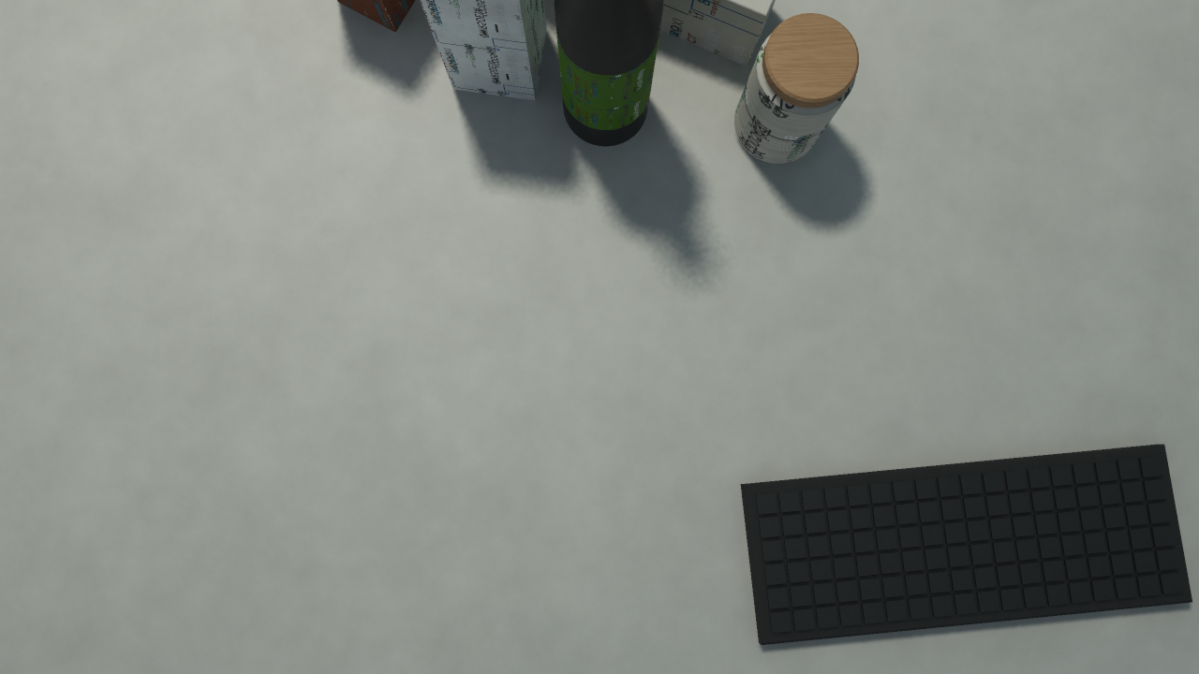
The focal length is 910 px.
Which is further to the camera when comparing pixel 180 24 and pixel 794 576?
pixel 180 24

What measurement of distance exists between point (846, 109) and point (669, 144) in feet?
0.535

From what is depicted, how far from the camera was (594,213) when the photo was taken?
800mm

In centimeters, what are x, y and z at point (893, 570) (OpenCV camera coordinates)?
(24.1, 19.1, 74.3)

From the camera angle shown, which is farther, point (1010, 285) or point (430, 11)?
point (1010, 285)

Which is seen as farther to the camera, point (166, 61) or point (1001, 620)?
point (166, 61)

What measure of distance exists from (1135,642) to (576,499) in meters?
0.479

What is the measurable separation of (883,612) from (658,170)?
0.419 meters

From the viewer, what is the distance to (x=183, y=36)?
821 mm

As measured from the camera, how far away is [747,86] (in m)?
0.740

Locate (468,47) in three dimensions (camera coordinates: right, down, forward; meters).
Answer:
(-0.104, -0.231, 0.724)

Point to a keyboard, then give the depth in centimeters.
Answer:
(964, 544), 75.0 centimeters

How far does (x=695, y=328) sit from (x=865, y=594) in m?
0.260

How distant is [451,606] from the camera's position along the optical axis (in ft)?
2.473

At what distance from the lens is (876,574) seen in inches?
29.25

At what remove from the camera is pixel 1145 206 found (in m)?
0.804

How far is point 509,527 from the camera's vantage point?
76.3cm

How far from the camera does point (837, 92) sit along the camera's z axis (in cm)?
67.2
